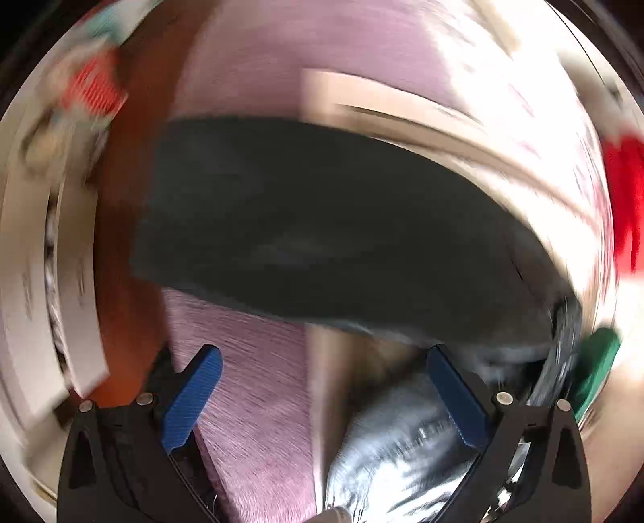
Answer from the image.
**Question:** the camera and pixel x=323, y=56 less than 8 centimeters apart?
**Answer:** Nope.

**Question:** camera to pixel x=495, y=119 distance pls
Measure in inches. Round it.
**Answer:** It's 7 inches away.

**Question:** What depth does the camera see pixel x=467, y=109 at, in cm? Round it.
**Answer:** Depth: 18 centimeters.

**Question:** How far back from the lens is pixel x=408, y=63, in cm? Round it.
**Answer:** 16 centimeters.

